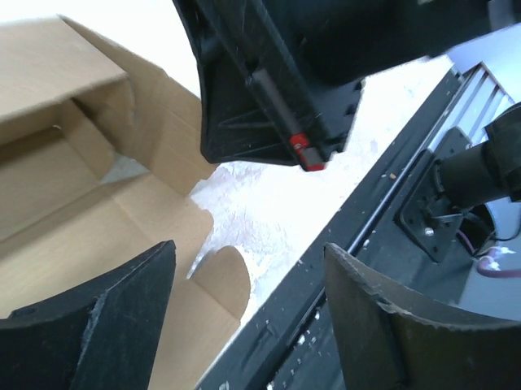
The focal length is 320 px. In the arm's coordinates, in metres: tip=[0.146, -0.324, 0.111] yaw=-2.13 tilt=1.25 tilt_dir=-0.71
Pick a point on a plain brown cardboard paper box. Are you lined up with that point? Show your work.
Plain brown cardboard paper box: at (84, 103)
Where the gripper would land if lowered vertically: (200, 275)
Gap right in the image ≈ -0.090 m
Gap up in the image ≈ 0.097 m
Image right, in the arm's axes = (cos(yaw), sin(yaw)) = (cos(-2.13), sin(-2.13)) = (-0.531, -0.848)
Image up, in the arm's axes = (-sin(yaw), cos(yaw)) = (0.848, -0.531)
Move = gap right × image right + gap up × image up = -0.090 × (-0.531, -0.848) + 0.097 × (0.848, -0.531) = (0.130, 0.025) m
New position = tip + move = (0.146, -0.324) + (0.130, 0.025) = (0.276, -0.299) m
Length of the move = √(0.130² + 0.025²) = 0.132 m
Lined up (within 0.02 m)? 0.132 ≥ 0.02, so no
